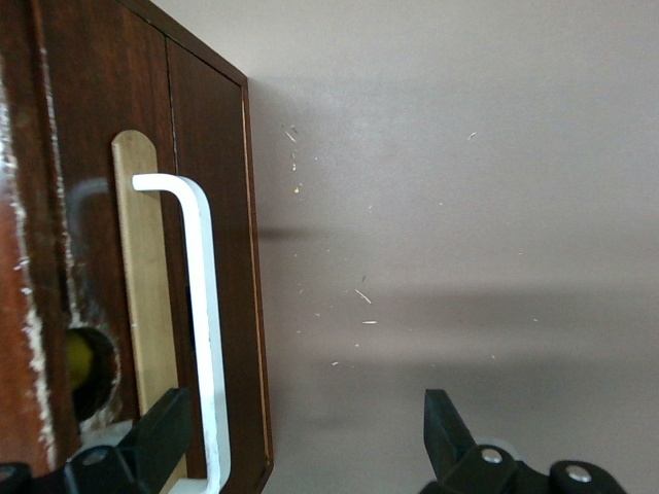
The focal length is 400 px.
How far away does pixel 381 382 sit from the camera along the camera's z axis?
335 mm

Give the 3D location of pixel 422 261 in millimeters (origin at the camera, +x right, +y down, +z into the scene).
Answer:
(71, 8, 318)

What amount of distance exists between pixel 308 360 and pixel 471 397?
0.14 m

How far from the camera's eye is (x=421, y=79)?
302mm

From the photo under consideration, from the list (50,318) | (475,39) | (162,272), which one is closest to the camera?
(50,318)

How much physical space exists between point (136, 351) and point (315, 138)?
8.32 inches

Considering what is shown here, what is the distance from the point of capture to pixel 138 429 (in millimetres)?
121

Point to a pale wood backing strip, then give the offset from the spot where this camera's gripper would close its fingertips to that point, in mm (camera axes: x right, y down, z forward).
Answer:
(147, 298), offset (-77, -40, 23)

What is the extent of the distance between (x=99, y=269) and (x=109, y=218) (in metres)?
0.02

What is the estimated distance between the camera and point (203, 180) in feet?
0.83

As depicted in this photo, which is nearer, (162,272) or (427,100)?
(162,272)

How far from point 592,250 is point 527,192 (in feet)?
0.21

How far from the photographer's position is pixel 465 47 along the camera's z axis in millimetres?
294

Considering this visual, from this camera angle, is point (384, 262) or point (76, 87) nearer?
point (76, 87)

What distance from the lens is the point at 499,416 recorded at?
32.1 centimetres

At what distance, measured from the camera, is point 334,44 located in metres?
0.31

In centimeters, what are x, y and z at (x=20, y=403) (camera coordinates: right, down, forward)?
(-11.2, 5.5, 14.2)

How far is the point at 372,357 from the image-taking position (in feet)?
1.10
